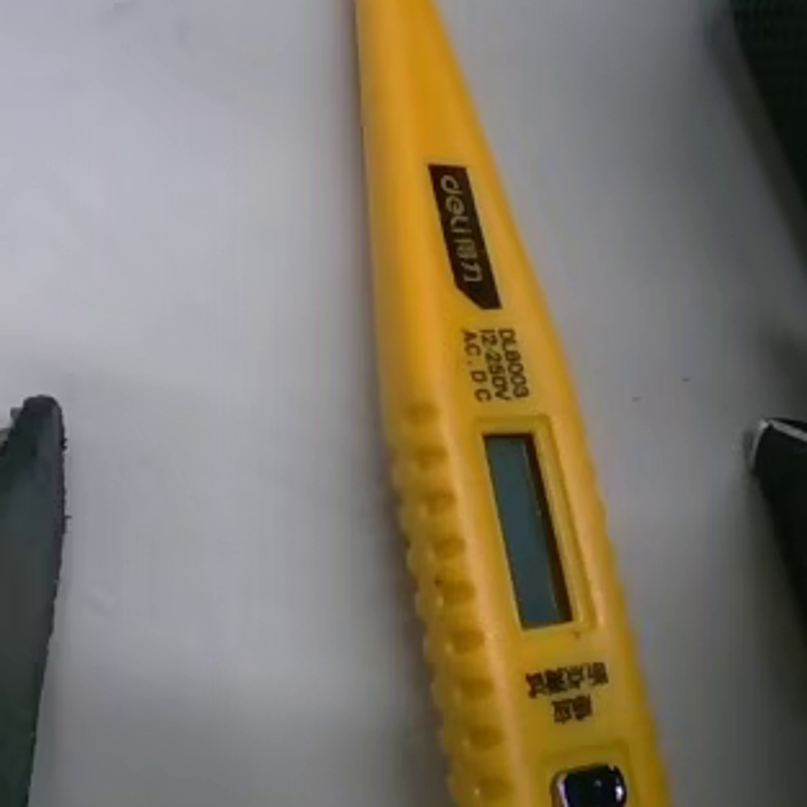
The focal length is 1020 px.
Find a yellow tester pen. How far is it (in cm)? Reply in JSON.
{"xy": [506, 545], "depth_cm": 8.8}
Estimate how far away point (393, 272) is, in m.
0.097
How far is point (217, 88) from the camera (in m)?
0.115
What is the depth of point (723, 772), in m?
0.095
